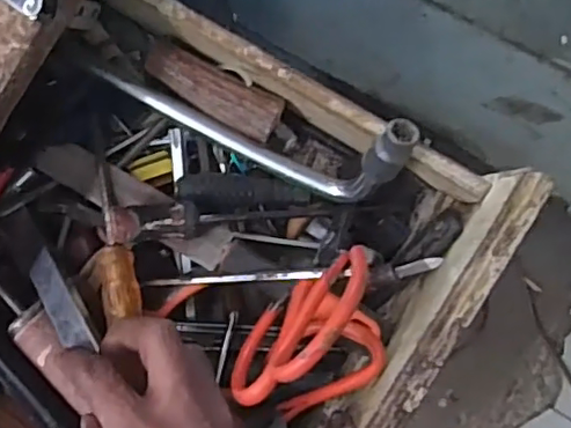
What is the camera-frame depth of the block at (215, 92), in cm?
42.9
